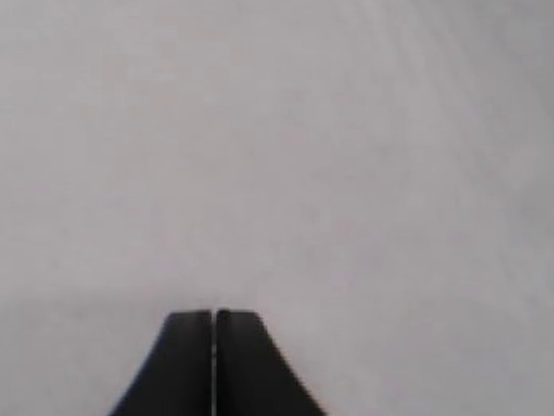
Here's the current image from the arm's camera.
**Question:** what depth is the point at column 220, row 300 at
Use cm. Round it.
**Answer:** 22 cm.

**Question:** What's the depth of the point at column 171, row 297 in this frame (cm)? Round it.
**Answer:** 22 cm.

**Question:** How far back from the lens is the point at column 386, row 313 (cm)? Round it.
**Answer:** 23 cm.

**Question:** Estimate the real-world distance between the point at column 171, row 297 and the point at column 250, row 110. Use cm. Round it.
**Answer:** 7 cm.

